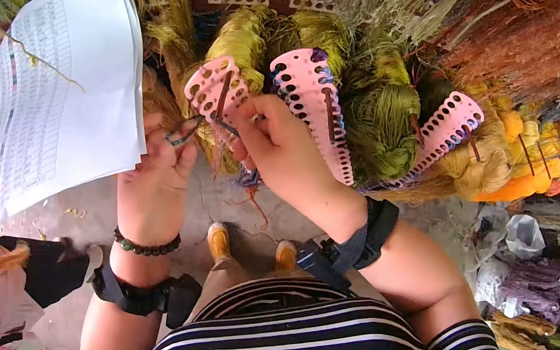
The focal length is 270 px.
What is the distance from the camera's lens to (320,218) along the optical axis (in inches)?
10.25

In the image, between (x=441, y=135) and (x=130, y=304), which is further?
(x=441, y=135)

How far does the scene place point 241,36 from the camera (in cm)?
25.8

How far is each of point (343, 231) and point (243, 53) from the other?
0.203 meters

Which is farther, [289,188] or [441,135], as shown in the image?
[441,135]

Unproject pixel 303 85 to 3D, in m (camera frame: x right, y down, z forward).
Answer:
(0.027, -0.097, 0.283)

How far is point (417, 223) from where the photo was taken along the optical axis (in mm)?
1493

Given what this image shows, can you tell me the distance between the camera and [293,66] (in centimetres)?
25.9

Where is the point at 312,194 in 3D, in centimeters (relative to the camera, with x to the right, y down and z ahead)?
(3.1, 1.8, 25.4)

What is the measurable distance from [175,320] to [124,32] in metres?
0.342

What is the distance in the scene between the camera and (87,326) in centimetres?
22.8

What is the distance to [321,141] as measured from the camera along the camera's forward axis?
37.6cm

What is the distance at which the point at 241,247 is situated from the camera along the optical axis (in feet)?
4.164

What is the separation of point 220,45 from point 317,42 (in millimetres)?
117

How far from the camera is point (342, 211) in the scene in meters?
0.252

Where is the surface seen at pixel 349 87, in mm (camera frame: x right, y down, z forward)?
(95, -118, 343)

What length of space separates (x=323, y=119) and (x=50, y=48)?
35.5cm

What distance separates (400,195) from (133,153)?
2.000ft

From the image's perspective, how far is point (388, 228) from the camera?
251 millimetres

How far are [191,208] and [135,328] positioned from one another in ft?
3.348
